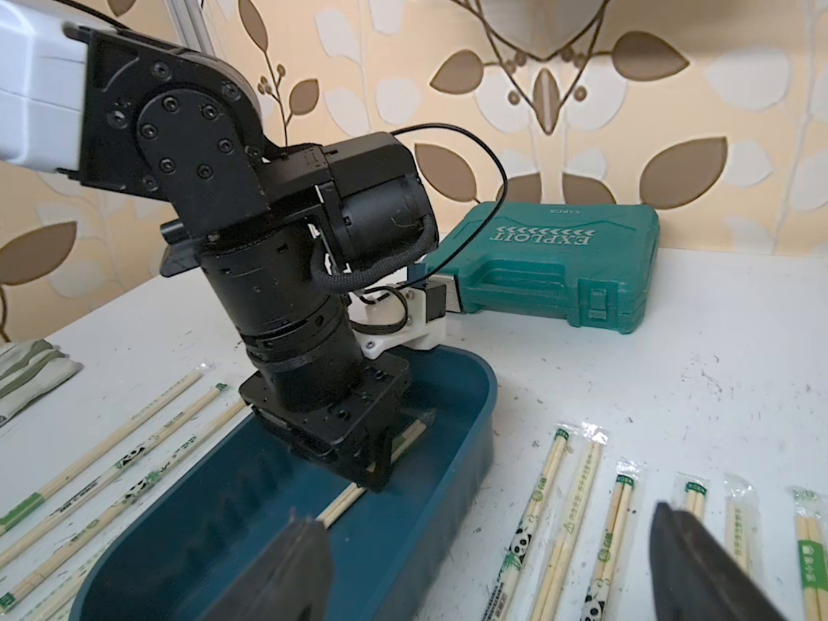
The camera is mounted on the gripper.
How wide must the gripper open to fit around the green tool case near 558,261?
I'd put it at 20.1 cm.
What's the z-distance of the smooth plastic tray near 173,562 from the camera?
I'd estimate 30.4 cm.
